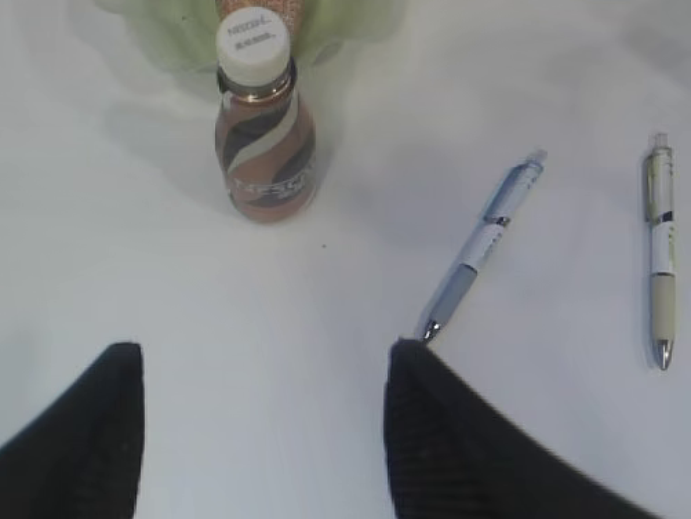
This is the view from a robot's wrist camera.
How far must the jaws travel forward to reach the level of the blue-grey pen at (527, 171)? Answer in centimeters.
30.7 cm
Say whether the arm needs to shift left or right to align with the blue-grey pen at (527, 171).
Right
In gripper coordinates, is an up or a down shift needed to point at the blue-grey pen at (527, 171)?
Down
